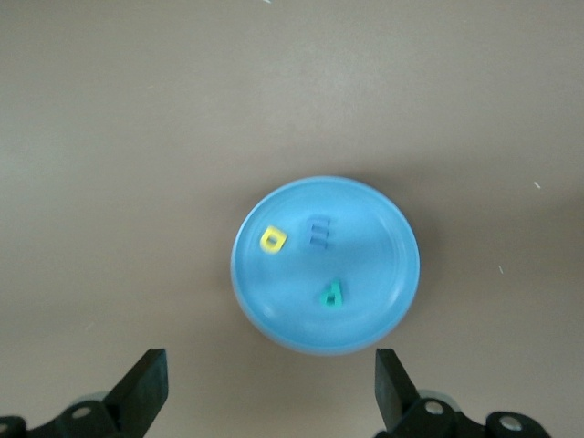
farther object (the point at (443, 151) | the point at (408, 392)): the point at (443, 151)
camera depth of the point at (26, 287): 430 mm
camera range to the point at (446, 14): 330 mm
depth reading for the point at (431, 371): 426 mm
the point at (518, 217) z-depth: 374 mm
